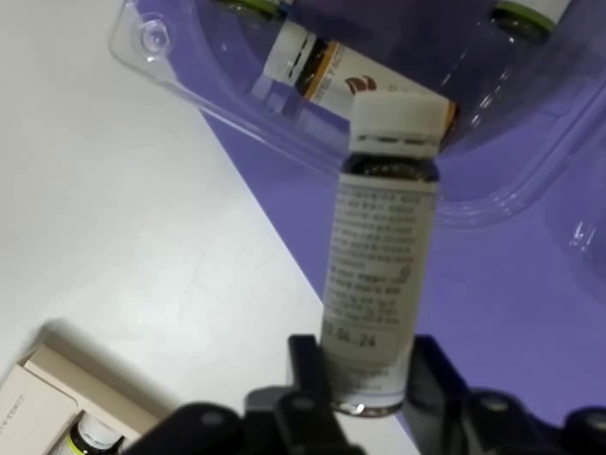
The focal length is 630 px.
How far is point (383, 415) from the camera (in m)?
0.159
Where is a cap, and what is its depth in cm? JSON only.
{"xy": [397, 122], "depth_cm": 14.3}
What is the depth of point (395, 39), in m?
0.255
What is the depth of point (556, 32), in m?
0.253
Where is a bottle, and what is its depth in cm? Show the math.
Pixel: (379, 244)
Edge pixels: (358, 416), (399, 92)
Span in pixels = sqrt((399 - 358)^2 + (416 - 92)^2) = 327 px
Real span: about 7.8 cm
Distance from the camera = focal length * real span / span in pixels = 630 * 7.8 / 327 = 15.0 cm
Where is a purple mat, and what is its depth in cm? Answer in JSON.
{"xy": [488, 312], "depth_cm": 30.1}
